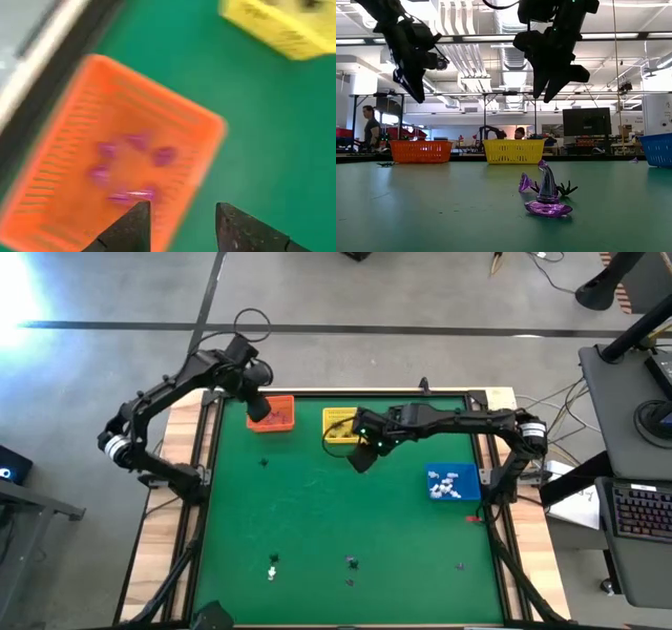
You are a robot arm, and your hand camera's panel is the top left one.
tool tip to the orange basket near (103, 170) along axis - 14.7 centimetres
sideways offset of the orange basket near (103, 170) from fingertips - Left by 5.9 centimetres
